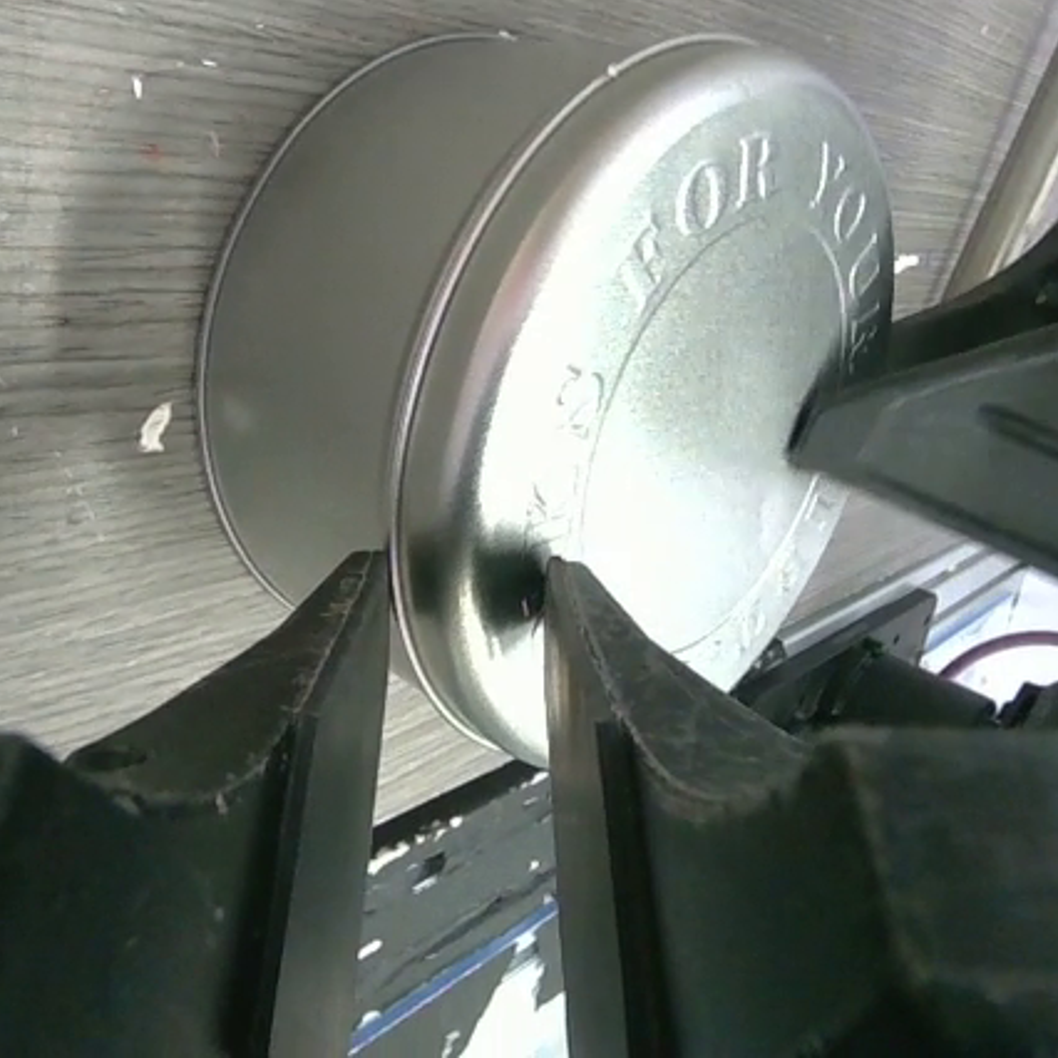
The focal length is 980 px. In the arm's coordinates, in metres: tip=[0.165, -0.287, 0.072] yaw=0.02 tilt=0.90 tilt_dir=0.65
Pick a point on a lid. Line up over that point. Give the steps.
Lid: at (674, 264)
Going straight down, the gripper lands at: (457, 576)
Offset right in the image: about 0.036 m
Offset up in the image: about 0.044 m
Image right, in the arm's axes = (cos(yaw), sin(yaw)) = (cos(0.02), sin(0.02)) = (1.000, 0.020)
Image up, in the arm's axes = (-sin(yaw), cos(yaw)) = (-0.020, 1.000)
Move = offset right * image right + offset up * image up = 0.036 * (1.000, 0.020) + 0.044 * (-0.020, 1.000) = (0.035, 0.045) m
Goal = tip + move = (0.165, -0.287) + (0.035, 0.045) = (0.200, -0.242) m
Length of the move = sqrt(0.035^2 + 0.045^2) = 0.057 m
Lined up already (within 0.02 m)? 0.057 >= 0.02, so no
